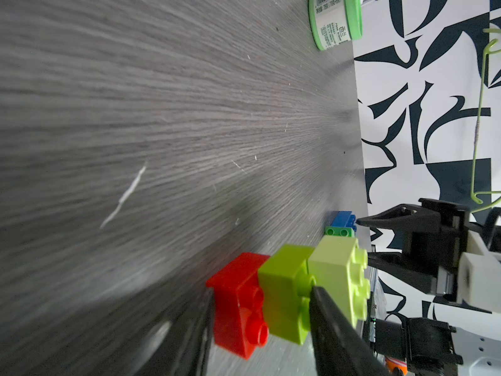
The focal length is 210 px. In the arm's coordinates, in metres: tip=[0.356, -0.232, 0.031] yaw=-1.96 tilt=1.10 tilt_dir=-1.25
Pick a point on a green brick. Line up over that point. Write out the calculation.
Green brick: at (285, 280)
Going straight down, the gripper lands at: (255, 302)
Gap right in the picture ≈ -0.003 m
Gap up in the picture ≈ 0.012 m
Picture right, in the arm's axes = (cos(yaw), sin(yaw)) = (cos(-1.96), sin(-1.96)) = (-0.379, -0.925)
Picture up, in the arm's axes = (-sin(yaw), cos(yaw)) = (0.925, -0.379)
Move = gap right · picture right + gap up · picture up = -0.003 · (-0.379, -0.925) + 0.012 · (0.925, -0.379) = (0.012, -0.002) m
Target = tip + move = (0.356, -0.232) + (0.012, -0.002) = (0.368, -0.234) m
Length of the move = √(0.012² + (-0.002)²) = 0.012 m
Lined up already (within 0.02 m)? 0.012 < 0.02, so yes
